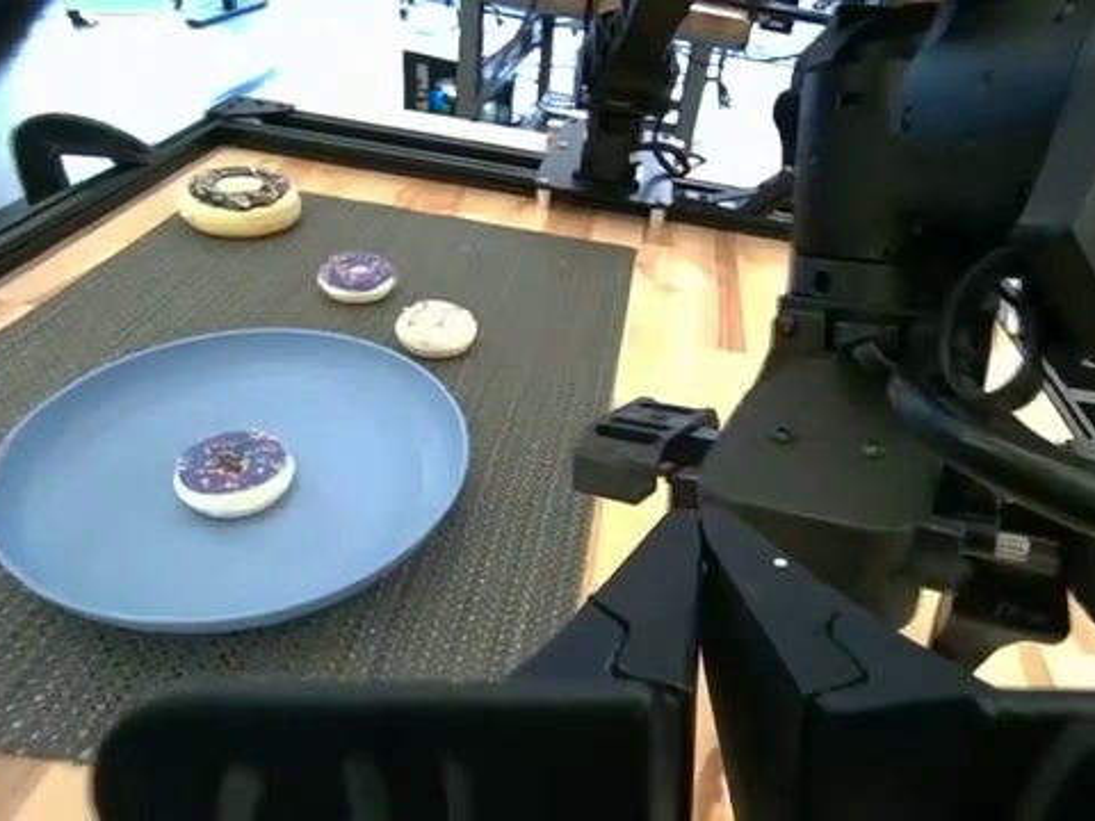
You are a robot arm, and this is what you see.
<question>If they were exactly equal in size, which would fill less of the frame: the purple mini donut @ <233, 470> or the dark brown donut @ <245, 201>?</question>
<answer>The dark brown donut.</answer>
<question>From the camera's view, is the claim 'the purple mini donut @ <233, 470> is not right of the cream mini @ <436, 324>' mistaken?</question>
<answer>No.</answer>
